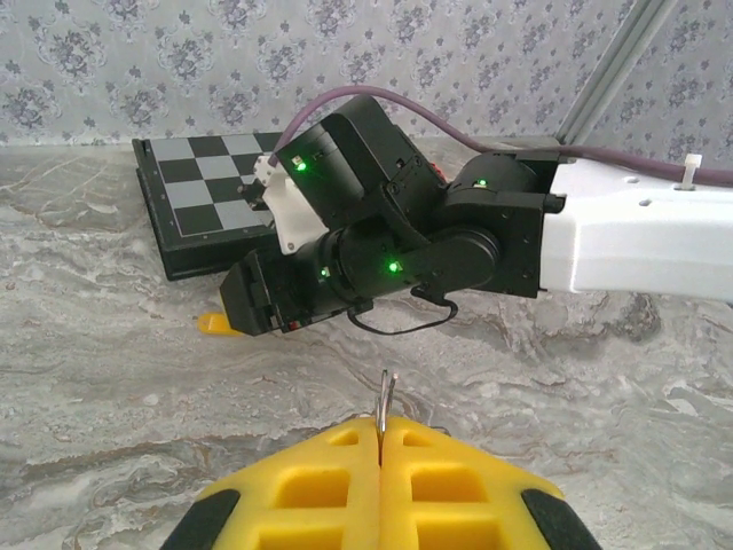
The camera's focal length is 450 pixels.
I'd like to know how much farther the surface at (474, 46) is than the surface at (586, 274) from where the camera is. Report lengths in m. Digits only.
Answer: 0.453
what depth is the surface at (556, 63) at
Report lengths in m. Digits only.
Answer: 0.777
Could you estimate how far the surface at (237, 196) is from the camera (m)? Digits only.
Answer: 0.484
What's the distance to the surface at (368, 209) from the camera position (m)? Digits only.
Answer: 0.269
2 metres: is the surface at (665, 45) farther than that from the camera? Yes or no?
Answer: No.
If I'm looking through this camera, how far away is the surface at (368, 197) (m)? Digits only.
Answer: 0.266
